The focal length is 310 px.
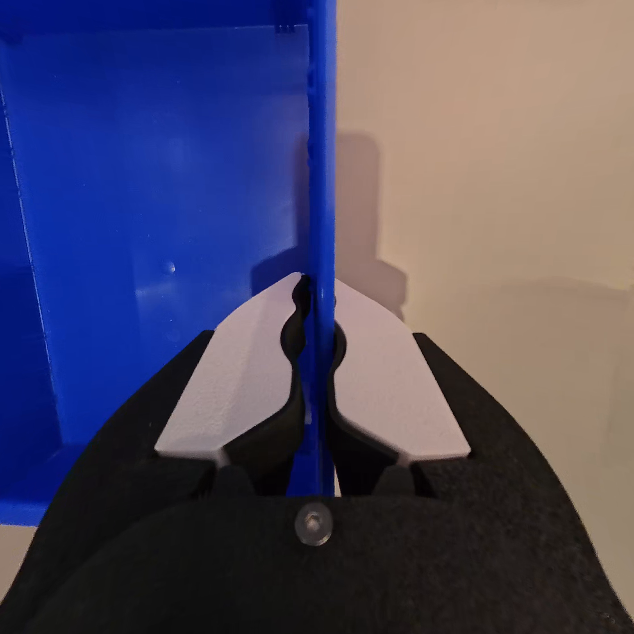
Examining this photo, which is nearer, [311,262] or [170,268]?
[311,262]

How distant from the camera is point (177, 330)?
202 mm

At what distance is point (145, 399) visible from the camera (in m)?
0.073

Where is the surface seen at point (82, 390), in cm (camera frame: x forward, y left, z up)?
(21.6, 15.9, -4.9)

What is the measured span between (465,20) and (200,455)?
0.766ft

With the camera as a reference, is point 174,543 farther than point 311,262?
No

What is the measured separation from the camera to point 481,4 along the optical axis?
0.523ft

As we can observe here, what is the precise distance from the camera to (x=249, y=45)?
0.528 ft

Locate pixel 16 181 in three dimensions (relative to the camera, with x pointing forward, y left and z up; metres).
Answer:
(0.185, 0.180, 0.082)

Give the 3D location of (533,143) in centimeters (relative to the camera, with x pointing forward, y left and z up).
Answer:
(17.3, -12.2, 9.8)

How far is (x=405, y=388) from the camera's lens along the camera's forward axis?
0.078 meters

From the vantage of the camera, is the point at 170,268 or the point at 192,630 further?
the point at 170,268

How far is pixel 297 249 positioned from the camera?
186 mm

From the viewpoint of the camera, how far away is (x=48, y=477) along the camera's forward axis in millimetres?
204

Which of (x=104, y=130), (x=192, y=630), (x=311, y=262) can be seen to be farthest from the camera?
(x=104, y=130)

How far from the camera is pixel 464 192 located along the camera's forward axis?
0.595 feet

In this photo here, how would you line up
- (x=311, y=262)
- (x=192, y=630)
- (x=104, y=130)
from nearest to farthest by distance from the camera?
(x=192, y=630) < (x=311, y=262) < (x=104, y=130)

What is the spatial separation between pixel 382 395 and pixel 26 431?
0.241 metres

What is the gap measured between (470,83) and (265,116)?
0.114m

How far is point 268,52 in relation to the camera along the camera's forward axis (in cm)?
16.1

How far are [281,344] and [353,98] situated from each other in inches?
6.26

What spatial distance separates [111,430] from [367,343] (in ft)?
0.212

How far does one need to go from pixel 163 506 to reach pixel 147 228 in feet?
0.577
